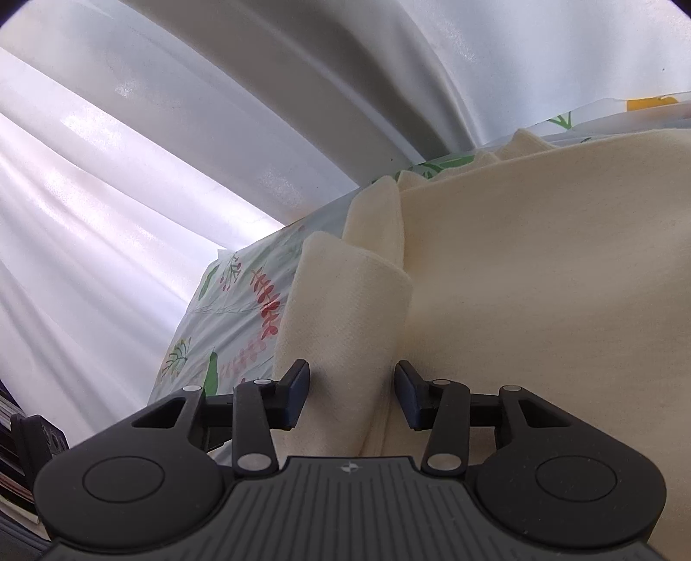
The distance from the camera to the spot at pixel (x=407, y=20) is 18.3 centimeters.
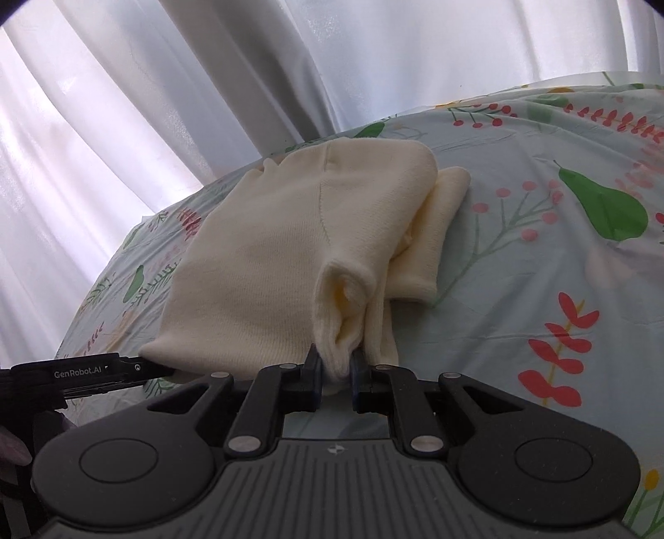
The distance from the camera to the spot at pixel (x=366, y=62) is 37.3 centimeters.
